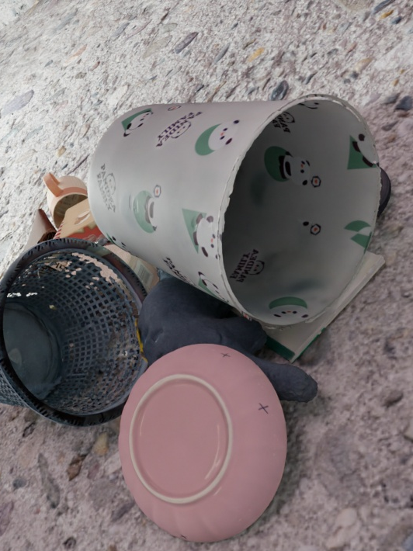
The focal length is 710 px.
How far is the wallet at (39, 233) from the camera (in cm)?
124.7
